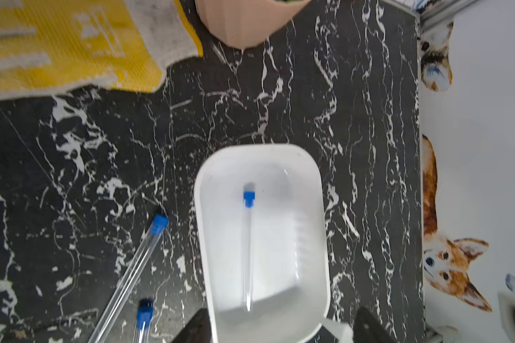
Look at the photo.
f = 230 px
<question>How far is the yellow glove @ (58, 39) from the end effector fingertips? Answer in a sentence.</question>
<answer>The yellow glove sits 316 mm from the gripper's fingertips.</answer>
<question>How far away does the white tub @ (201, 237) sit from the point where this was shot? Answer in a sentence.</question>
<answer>The distance between the lens and the white tub is 244 mm.</answer>
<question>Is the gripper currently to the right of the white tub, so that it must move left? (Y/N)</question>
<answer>Y</answer>
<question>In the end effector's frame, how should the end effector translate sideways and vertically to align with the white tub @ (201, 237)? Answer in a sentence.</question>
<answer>To center the white tub @ (201, 237) on the tool axis, the gripper moves 87 mm to the left and 65 mm down.</answer>
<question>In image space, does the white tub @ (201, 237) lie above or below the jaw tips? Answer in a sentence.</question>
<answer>The white tub @ (201, 237) appears above the jaw tips in the image.</answer>
